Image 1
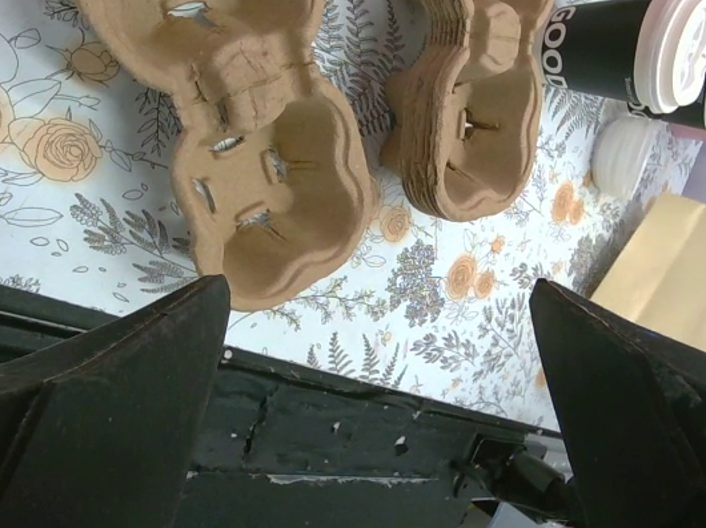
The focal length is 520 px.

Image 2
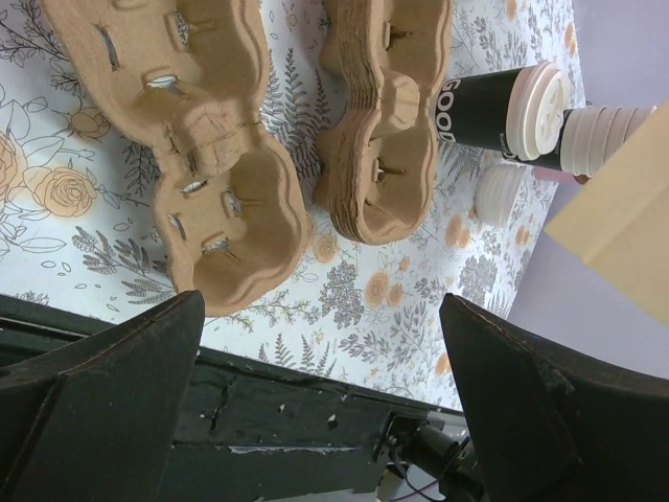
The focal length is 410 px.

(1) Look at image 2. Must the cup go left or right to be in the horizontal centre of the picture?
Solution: left
